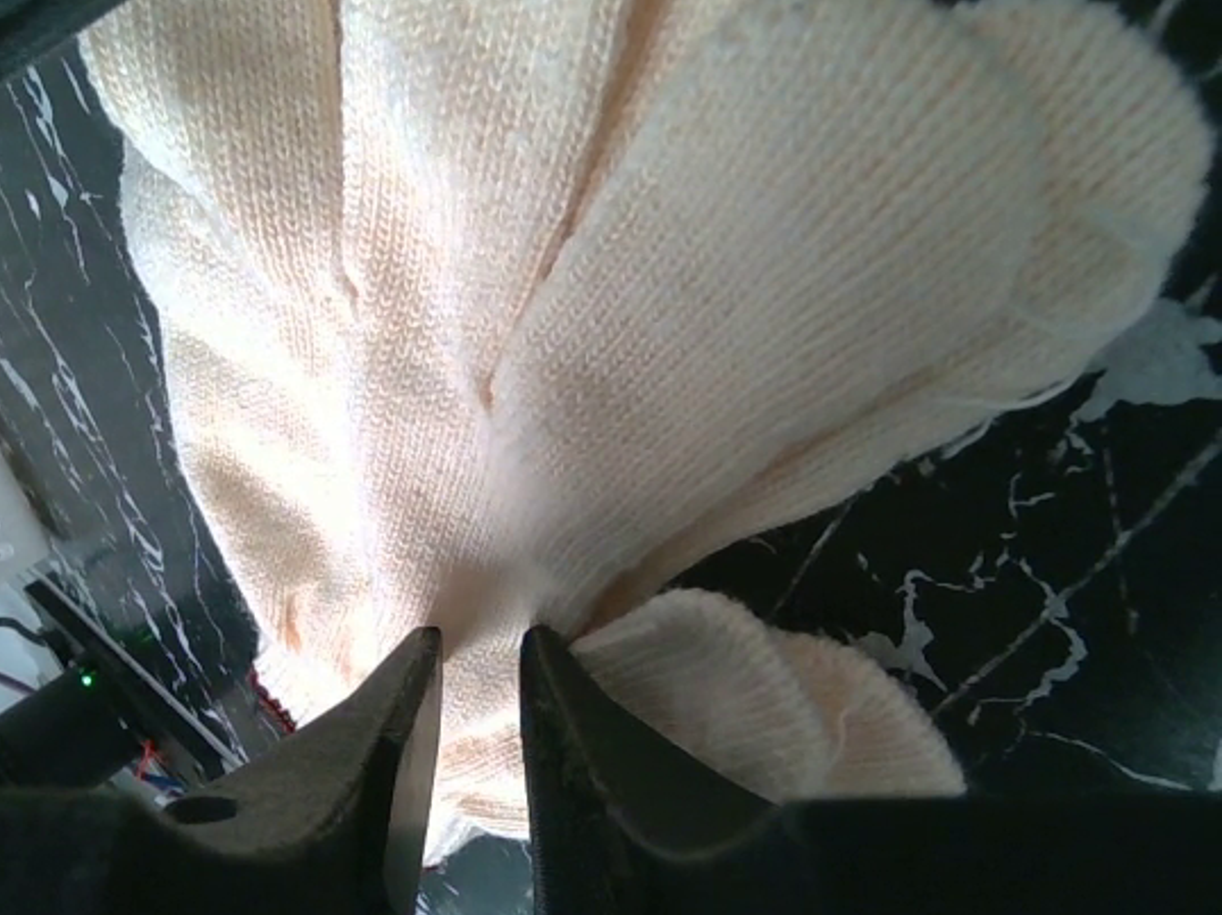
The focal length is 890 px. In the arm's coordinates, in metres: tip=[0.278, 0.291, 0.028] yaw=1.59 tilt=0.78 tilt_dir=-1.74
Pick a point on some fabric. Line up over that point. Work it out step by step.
Fabric: at (553, 280)
Where the gripper would land: (481, 644)
Gap right in the image ≈ 0.010 m
Gap up in the image ≈ 0.069 m
Image right, in the arm's axes = (cos(yaw), sin(yaw)) = (cos(1.59), sin(1.59)) = (-0.019, 1.000)
Image up, in the arm's axes = (-sin(yaw), cos(yaw)) = (-1.000, -0.019)
Move = gap right × image right + gap up × image up = 0.010 × (-0.019, 1.000) + 0.069 × (-1.000, -0.019) = (-0.069, 0.009) m
Goal = tip + move = (0.278, 0.291) + (-0.069, 0.009) = (0.209, 0.300) m
Length of the move = √((-0.069)² + 0.009²) = 0.070 m
Lined up before moving (within 0.02 m)? 0.070 ≥ 0.02, so no
